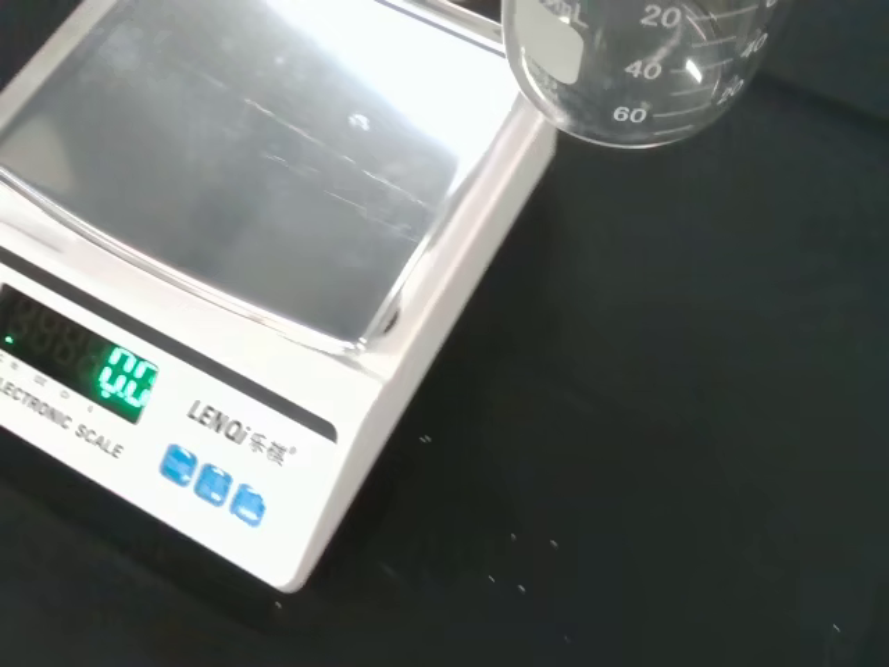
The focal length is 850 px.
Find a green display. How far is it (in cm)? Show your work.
Pixel: (72, 355)
Opposite edges: (56, 379), (84, 328)
Size in the image = √((84 - 56)² + (379 - 328)²) = 58 px
Actual size ≈ 2.4 cm
Distance = focal length · actual size / size in the image = 850 · 2.4 / 58 = 35.2 cm
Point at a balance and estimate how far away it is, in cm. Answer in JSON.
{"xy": [264, 195], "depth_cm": 33.0}
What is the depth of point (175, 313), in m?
0.326
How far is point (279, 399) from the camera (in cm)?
31.8
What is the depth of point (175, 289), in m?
0.326
